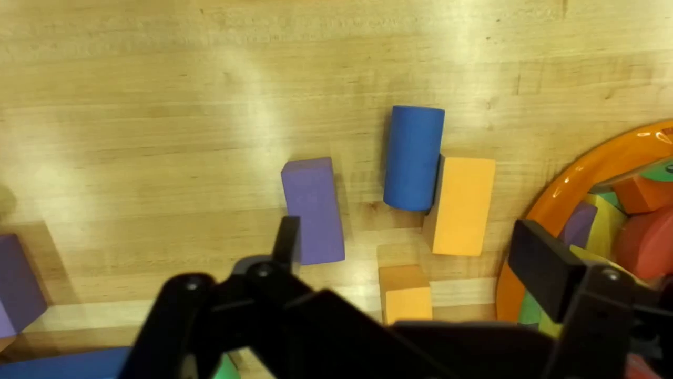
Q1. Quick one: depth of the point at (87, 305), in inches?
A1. approximately 13.8 in

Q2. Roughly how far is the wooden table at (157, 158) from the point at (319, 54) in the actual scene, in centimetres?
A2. approximately 15.5 cm

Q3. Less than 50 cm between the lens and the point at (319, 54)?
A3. yes

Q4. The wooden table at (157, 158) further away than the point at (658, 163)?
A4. yes

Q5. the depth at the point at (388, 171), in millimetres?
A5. approximately 293 mm

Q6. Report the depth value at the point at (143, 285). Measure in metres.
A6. approximately 0.345 m

